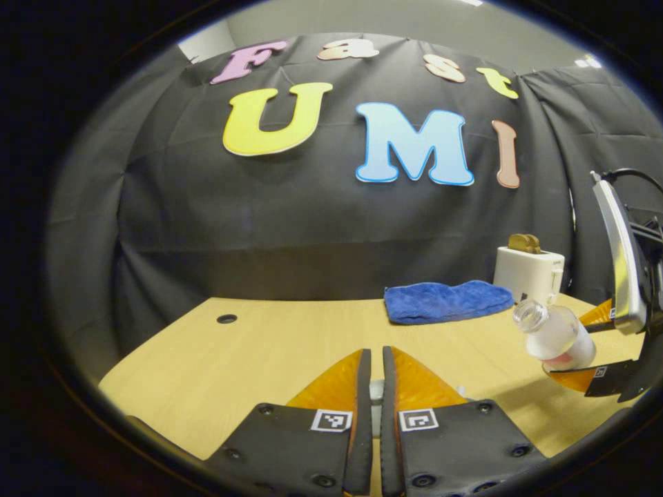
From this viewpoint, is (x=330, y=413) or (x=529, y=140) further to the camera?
(x=529, y=140)

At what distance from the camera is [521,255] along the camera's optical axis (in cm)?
45.3

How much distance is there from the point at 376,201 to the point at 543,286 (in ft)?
1.81

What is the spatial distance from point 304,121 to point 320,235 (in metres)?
0.39

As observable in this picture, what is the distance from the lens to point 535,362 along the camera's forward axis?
0.21 metres

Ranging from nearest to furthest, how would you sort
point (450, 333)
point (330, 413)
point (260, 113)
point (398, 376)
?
point (330, 413) < point (398, 376) < point (450, 333) < point (260, 113)

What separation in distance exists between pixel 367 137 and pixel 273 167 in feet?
0.94

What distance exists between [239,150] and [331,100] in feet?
1.11

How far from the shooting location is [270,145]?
557mm

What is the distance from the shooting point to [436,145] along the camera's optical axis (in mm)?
561

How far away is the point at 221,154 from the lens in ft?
1.86

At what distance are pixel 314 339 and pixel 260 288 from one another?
0.981ft

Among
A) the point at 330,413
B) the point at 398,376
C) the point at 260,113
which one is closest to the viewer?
the point at 330,413

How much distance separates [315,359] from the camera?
1.155ft

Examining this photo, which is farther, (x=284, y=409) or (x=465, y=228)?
(x=465, y=228)

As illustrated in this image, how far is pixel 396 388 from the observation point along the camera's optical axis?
3.11 inches

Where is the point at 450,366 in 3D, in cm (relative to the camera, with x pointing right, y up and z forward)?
(18.9, -22.6, 27.9)

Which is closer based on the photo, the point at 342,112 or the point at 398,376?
the point at 398,376

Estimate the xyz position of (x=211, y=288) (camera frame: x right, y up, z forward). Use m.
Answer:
(-0.416, -0.147, 0.666)

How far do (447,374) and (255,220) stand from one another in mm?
615

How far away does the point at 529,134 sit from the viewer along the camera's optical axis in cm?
55.0

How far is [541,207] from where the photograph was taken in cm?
58.3

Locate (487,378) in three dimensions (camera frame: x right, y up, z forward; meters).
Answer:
(0.229, -0.231, 0.218)
